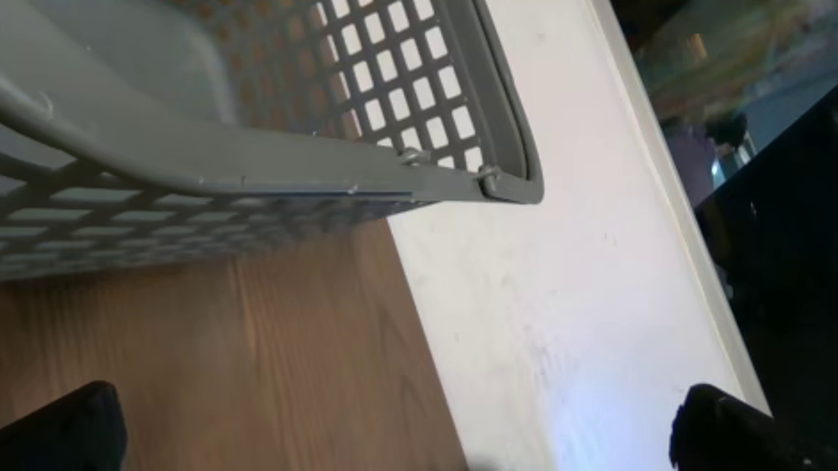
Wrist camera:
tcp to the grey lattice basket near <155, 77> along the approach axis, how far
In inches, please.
15.6 in ahead.
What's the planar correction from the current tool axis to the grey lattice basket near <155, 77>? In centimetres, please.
It's 19.5 cm left and 3.5 cm down.
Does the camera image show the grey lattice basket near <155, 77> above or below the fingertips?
The grey lattice basket near <155, 77> appears above the fingertips in the camera image.
